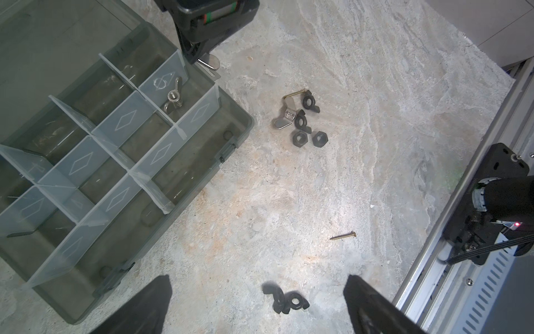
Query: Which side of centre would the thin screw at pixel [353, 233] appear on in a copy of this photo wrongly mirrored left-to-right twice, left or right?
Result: right
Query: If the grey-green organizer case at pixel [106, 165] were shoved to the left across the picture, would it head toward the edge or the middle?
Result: the edge
